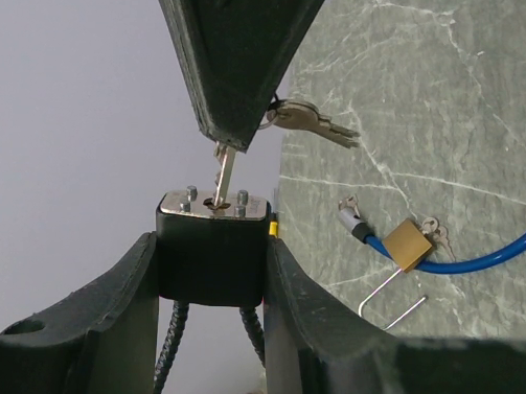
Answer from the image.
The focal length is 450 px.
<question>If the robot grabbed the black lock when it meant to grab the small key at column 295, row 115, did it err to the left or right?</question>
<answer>left</answer>
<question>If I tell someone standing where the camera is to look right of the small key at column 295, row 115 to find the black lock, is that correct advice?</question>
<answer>no</answer>
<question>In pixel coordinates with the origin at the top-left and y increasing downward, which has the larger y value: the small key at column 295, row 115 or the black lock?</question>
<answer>the black lock</answer>
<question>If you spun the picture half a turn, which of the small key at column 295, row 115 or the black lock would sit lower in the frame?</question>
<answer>the small key</answer>
